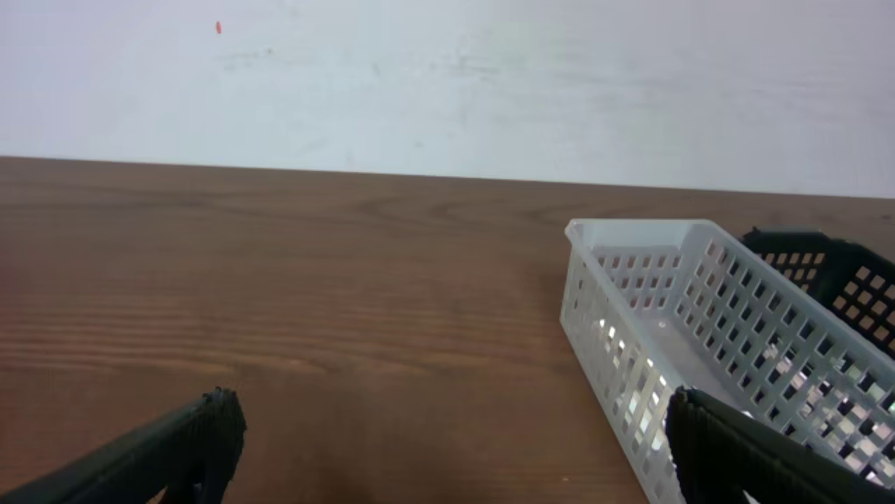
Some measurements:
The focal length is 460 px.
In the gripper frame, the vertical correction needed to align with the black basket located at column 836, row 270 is 10.2 centimeters down.
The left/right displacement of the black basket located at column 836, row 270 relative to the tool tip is 31.4 centimeters to the right.
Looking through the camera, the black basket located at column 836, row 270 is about 36.5 centimeters away.
